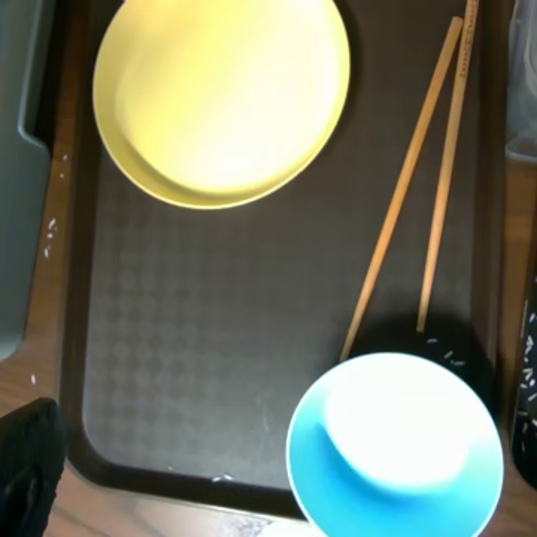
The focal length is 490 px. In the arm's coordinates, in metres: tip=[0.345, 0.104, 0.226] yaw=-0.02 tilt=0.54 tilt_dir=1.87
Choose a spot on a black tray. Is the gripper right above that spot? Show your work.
Black tray: pixel (214, 291)
Spot straight below the gripper: (360, 353)
Offset right in the picture: about -0.106 m
Offset up in the picture: about 0.038 m
Picture right, in the arm's axes = (cos(yaw), sin(yaw)) = (cos(-0.02), sin(-0.02)) = (1.000, -0.020)
Picture up, in the arm's axes = (-sin(yaw), cos(yaw)) = (0.020, 1.000)
Move = offset right * picture right + offset up * picture up = -0.106 * (1.000, -0.020) + 0.038 * (0.020, 1.000) = (-0.105, 0.040) m
Goal = tip + move = (0.345, 0.104) + (-0.105, 0.040) = (0.240, 0.144) m
Length of the move = sqrt((-0.105)^2 + 0.040^2) = 0.112 m
Lined up (within 0.02 m)? 0.112 >= 0.02, so no
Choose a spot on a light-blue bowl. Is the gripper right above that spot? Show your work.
Light-blue bowl: pixel (352, 507)
Spot straight below the gripper: (360, 353)
Offset right in the picture: about -0.006 m
Offset up in the picture: about -0.096 m
Picture right, in the arm's axes = (cos(yaw), sin(yaw)) = (cos(-0.02), sin(-0.02)) = (1.000, -0.020)
Picture up, in the arm's axes = (-sin(yaw), cos(yaw)) = (0.020, 1.000)
Move = offset right * picture right + offset up * picture up = -0.006 * (1.000, -0.020) + (-0.096) * (0.020, 1.000) = (-0.008, -0.096) m
Goal = tip + move = (0.345, 0.104) + (-0.008, -0.096) = (0.337, 0.008) m
Length of the move = sqrt((-0.008)^2 + (-0.096)^2) = 0.096 m
Lined up (within 0.02 m)? 0.096 >= 0.02, so no
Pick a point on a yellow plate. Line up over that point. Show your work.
Yellow plate: pixel (220, 79)
Spot straight below the gripper: (360, 353)
Offset right in the picture: about -0.101 m
Offset up in the picture: about 0.190 m
Picture right, in the arm's axes = (cos(yaw), sin(yaw)) = (cos(-0.02), sin(-0.02)) = (1.000, -0.020)
Picture up, in the arm's axes = (-sin(yaw), cos(yaw)) = (0.020, 1.000)
Move = offset right * picture right + offset up * picture up = -0.101 * (1.000, -0.020) + 0.190 * (0.020, 1.000) = (-0.097, 0.192) m
Goal = tip + move = (0.345, 0.104) + (-0.097, 0.192) = (0.248, 0.296) m
Length of the move = sqrt((-0.097)^2 + 0.192^2) = 0.215 m
Already lined up (within 0.02 m)? 0.215 >= 0.02, so no
